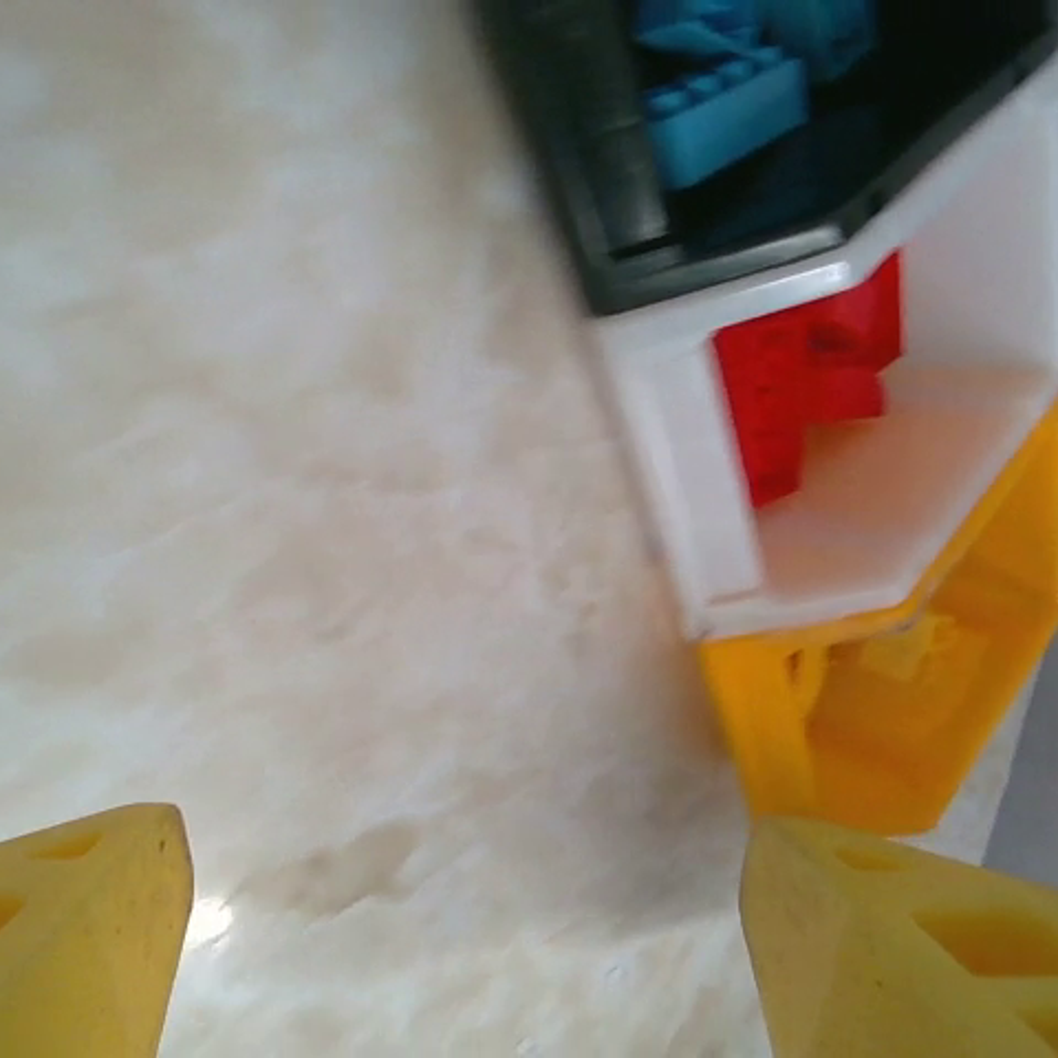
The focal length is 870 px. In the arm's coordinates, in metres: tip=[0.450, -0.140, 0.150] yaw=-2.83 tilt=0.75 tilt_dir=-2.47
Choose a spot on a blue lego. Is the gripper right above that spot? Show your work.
Blue lego: pixel (719, 115)
Where the gripper would land: (73, 594)
Offset right in the picture ~ 0.170 m
Offset up in the picture ~ 0.119 m
Picture right, in the arm's axes = (cos(yaw), sin(yaw)) = (cos(-2.83), sin(-2.83)) = (-0.952, -0.307)
Picture up, in the arm's axes = (-sin(yaw), cos(yaw)) = (0.307, -0.952)
Move = offset right * picture right + offset up * picture up = 0.170 * (-0.952, -0.307) + 0.119 * (0.307, -0.952) = (-0.125, -0.165) m
New position = tip + move = (0.450, -0.140) + (-0.125, -0.165) = (0.325, -0.305) m
Distance to move = sqrt((-0.125)**2 + (-0.165)**2) = 0.207 m
Lined up (within 0.02 m)? 0.207 >= 0.02, so no
